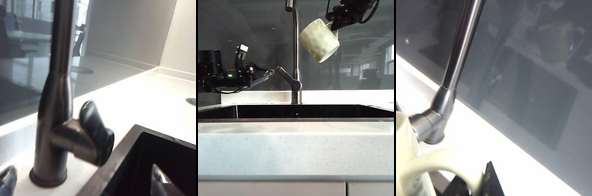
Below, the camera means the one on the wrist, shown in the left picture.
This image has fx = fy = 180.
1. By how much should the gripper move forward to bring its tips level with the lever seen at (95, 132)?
5.2 cm
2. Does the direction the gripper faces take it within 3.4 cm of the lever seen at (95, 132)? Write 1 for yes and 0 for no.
1
